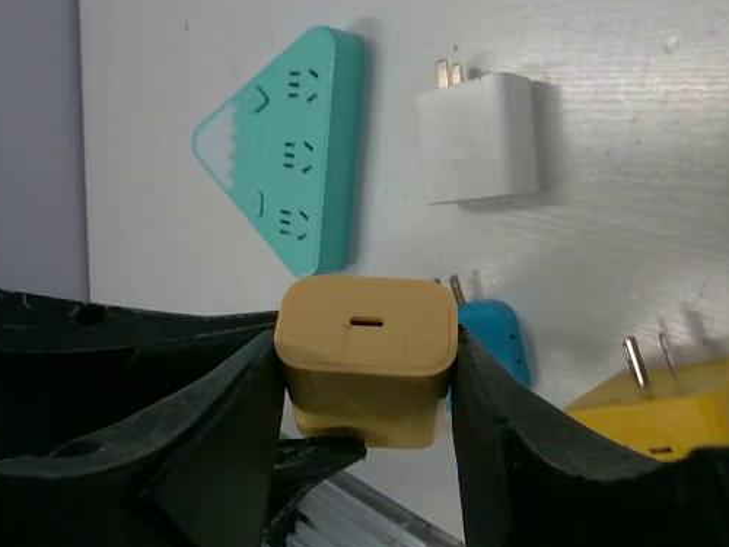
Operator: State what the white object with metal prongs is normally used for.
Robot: Charging electronic devices.
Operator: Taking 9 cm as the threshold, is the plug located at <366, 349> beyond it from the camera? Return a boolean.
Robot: True
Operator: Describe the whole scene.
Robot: A black gripper holds a tan, rounded block-like object with a small slot over a pale tabletop. Around it lie a teal triangular power strip, a white charger with metal prongs, and blue and yellow objects that also have metal prongs.
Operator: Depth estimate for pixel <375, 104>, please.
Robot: 34.6 cm.
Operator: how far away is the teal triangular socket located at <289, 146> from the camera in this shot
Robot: 35.4 cm.
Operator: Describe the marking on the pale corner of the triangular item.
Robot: The pale corner meets the main colour along a wavy, scalloped edge.
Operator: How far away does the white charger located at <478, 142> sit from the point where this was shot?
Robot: 26.4 cm.
